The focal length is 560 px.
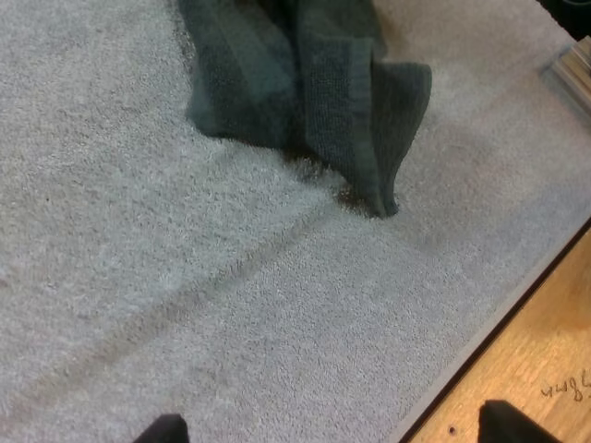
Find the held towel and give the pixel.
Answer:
(305,83)

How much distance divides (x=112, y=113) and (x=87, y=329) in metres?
0.14

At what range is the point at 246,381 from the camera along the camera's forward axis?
0.31 meters

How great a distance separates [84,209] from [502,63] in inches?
14.64

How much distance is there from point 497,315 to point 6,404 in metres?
0.30

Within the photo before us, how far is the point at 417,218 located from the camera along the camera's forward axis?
39.6 cm

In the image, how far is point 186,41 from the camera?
0.39m

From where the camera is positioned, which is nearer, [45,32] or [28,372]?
[28,372]

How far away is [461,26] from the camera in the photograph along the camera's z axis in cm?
49.7

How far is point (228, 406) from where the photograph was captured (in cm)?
30.2

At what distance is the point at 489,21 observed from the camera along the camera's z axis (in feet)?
1.69

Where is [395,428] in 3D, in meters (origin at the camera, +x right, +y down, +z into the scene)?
(0.052, 0.115, 0.330)

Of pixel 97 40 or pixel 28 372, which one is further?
pixel 97 40

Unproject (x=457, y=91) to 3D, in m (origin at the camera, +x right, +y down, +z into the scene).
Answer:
(0.123, -0.114, 0.461)

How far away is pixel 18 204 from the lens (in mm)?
306

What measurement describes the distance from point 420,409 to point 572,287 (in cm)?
16.6

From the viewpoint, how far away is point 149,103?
357 mm
